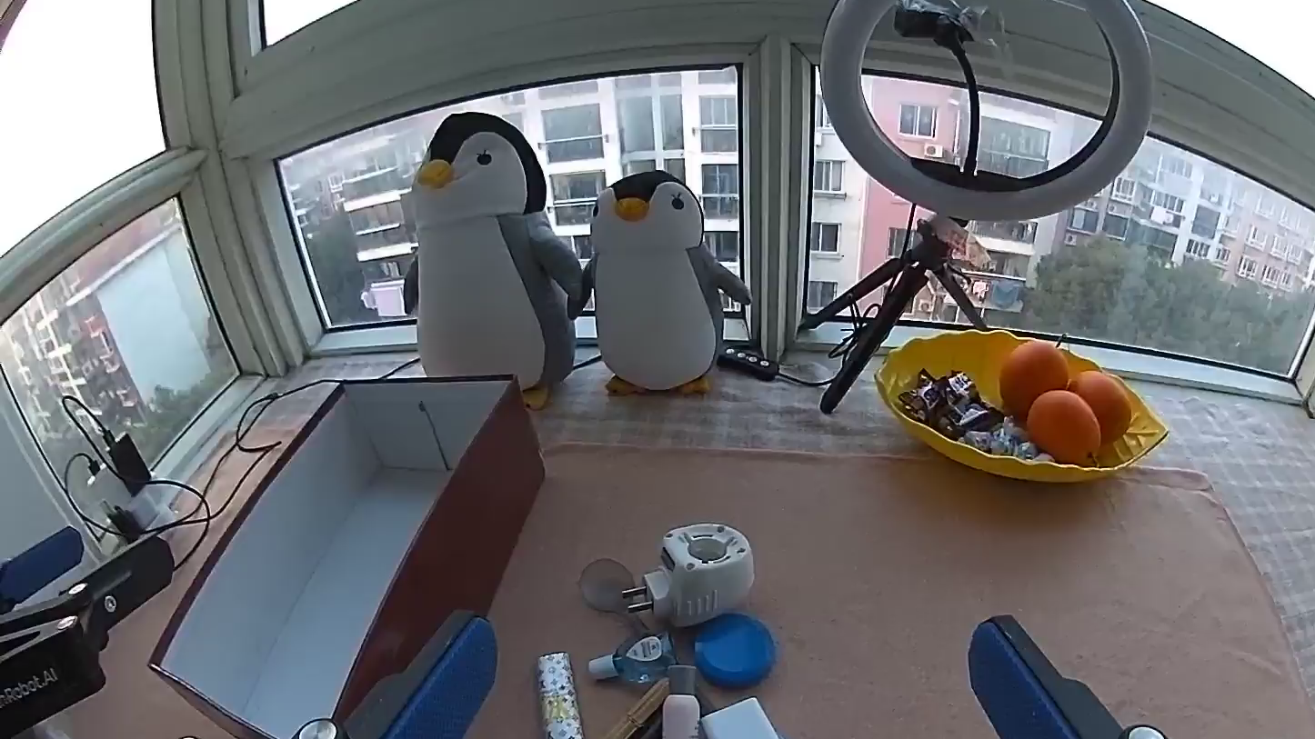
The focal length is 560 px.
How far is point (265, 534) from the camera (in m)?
0.319
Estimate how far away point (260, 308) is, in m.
0.578
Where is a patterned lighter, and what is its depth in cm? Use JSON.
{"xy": [553, 670], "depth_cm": 32.1}
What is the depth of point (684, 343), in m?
0.523
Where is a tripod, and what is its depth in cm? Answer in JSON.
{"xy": [927, 255], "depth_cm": 46.7}
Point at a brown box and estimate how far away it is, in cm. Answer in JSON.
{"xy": [386, 522], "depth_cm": 42.6}
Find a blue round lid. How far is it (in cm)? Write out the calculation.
Location: (735, 649)
Edges: (695, 649), (776, 649)
Span in the image = 776 - 695 = 81 px
True span: about 5.0 cm
Distance = focal length * true span / span in the image = 560 * 5.0 / 81 = 34.6 cm
